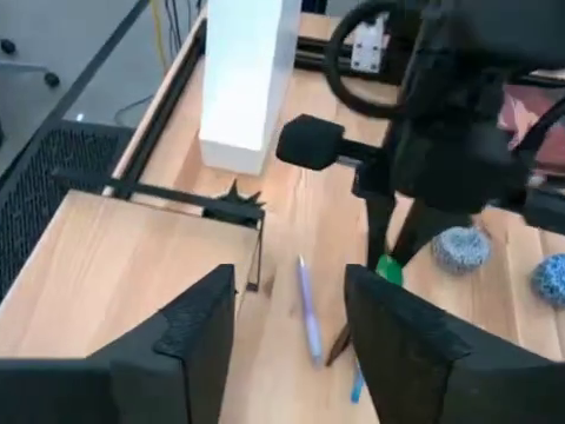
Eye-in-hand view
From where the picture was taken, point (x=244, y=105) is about 509 millimetres away.
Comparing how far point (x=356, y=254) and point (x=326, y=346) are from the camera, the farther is point (x=356, y=254).
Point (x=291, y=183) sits 578 millimetres from the camera.
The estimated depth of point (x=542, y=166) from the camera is 605 millimetres.
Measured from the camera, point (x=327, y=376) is 436 millimetres away.
